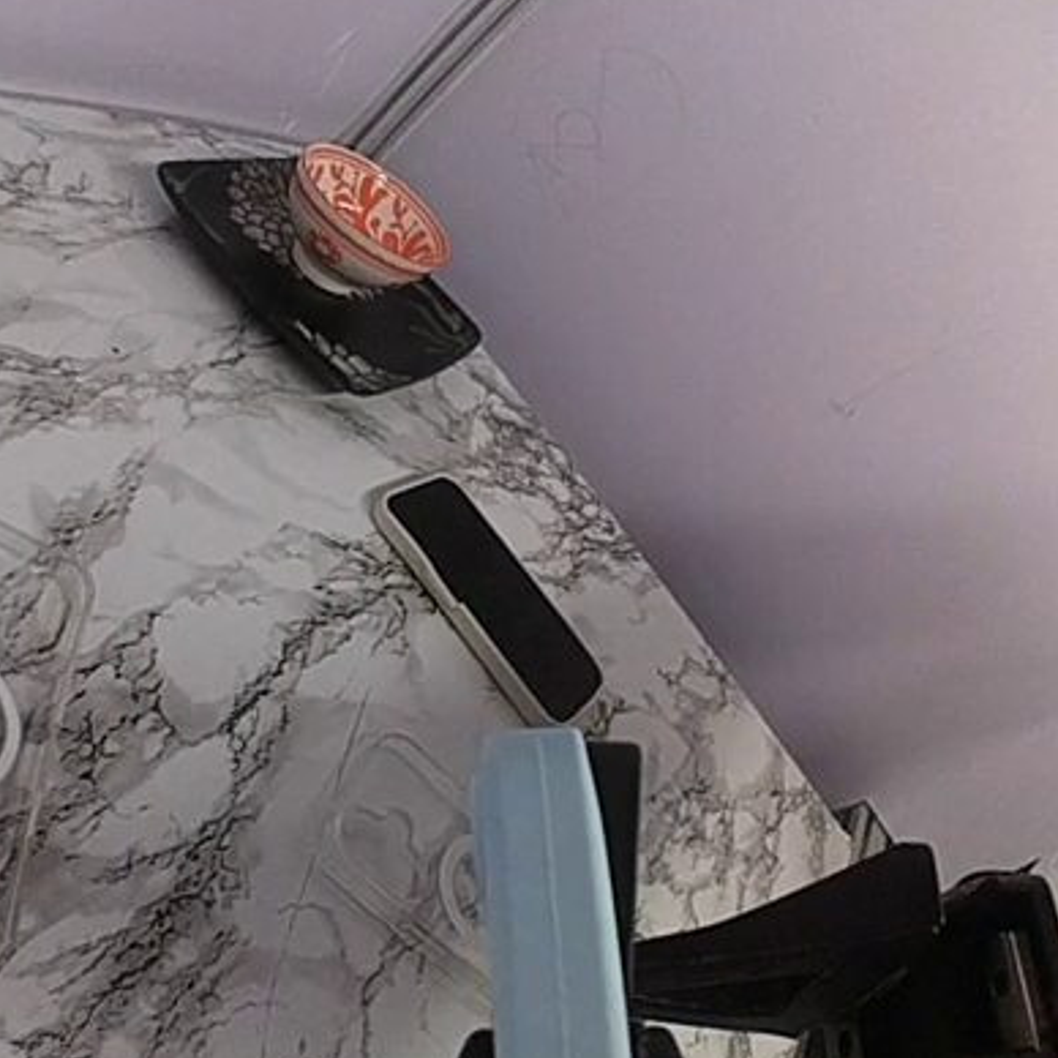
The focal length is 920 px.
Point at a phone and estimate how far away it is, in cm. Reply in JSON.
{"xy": [459, 557], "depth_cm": 47.7}
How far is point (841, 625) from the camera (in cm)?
71.2
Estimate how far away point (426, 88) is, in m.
0.723
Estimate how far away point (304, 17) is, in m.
0.573
